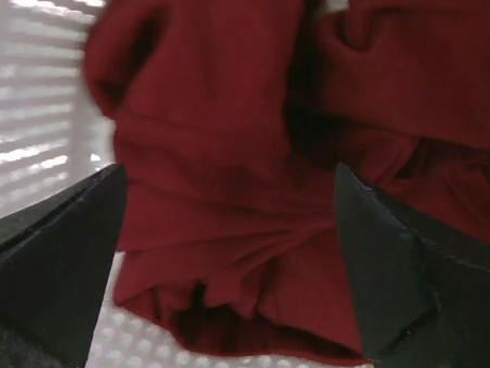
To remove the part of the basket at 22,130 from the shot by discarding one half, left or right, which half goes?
left

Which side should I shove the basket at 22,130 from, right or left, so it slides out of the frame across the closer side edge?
right

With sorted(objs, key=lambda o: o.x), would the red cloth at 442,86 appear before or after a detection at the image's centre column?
after

